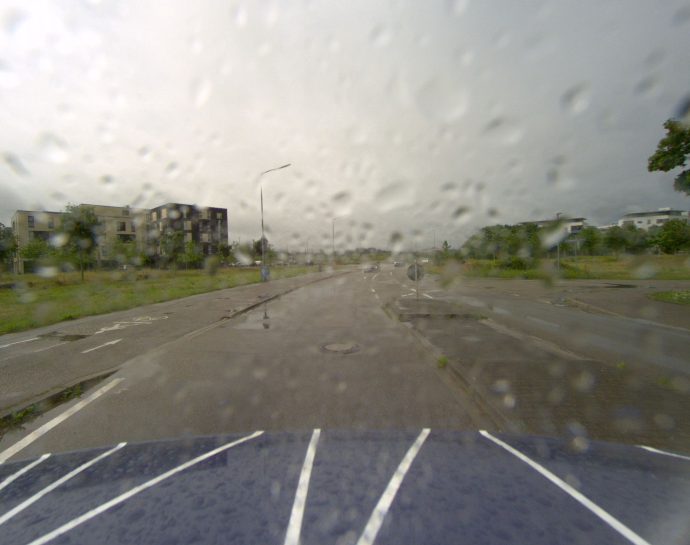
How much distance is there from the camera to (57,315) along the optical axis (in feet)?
29.2

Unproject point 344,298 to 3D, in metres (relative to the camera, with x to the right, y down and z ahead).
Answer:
(-0.09, 1.13, 14.12)

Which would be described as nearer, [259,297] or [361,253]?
[259,297]

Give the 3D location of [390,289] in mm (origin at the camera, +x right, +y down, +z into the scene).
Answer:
(2472, 937, 18898)

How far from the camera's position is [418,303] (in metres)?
11.8

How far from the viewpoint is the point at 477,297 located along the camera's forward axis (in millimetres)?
14642

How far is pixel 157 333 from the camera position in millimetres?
7274

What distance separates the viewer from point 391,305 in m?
11.0

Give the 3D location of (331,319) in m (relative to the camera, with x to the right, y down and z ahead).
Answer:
(-0.42, 1.32, 9.22)

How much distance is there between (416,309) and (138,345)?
7378 mm

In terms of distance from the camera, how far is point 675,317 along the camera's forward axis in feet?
29.0

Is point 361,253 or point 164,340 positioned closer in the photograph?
point 164,340

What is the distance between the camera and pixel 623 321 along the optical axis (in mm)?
8940

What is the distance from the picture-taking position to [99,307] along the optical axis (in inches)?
440

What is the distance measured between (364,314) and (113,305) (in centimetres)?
923

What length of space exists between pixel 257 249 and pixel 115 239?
41611 mm

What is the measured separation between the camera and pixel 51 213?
209ft

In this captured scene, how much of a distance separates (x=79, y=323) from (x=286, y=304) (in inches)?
262

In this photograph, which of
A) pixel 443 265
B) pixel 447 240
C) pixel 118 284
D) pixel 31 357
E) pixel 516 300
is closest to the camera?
pixel 31 357

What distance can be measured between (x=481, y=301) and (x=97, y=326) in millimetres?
12611

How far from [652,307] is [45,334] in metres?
16.2

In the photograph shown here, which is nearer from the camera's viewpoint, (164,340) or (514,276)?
(164,340)

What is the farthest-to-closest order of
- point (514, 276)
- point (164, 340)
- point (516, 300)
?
point (514, 276)
point (516, 300)
point (164, 340)
